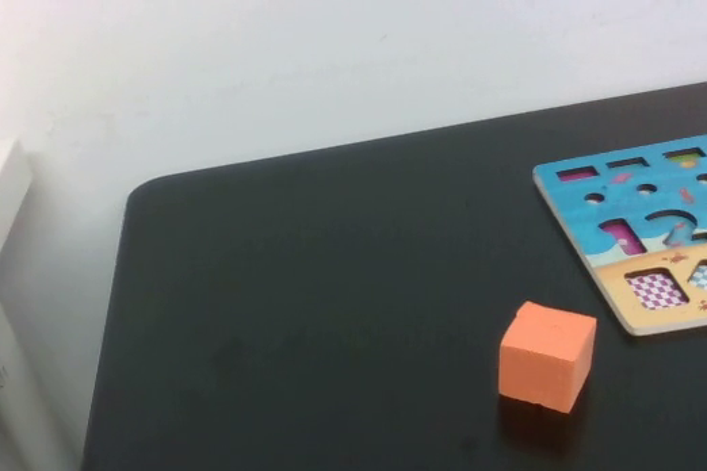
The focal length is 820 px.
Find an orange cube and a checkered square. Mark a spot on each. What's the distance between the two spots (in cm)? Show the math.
Orange cube: pixel (546, 351), depth ~ 36.9 cm
Checkered square: pixel (657, 290), depth ~ 42.8 cm
Gap across the image ~ 8.1 cm
Depth gap = 42.8 - 36.9 = 5.9 cm
Straight-line distance = sqrt(gap across the image**2 + depth gap**2) = sqrt(8.1**2 + 5.9**2) = 10.0 cm
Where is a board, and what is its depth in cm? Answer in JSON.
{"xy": [630, 206], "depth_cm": 49.0}
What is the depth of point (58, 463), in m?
0.772
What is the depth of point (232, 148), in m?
0.674
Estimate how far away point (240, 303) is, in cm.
48.1
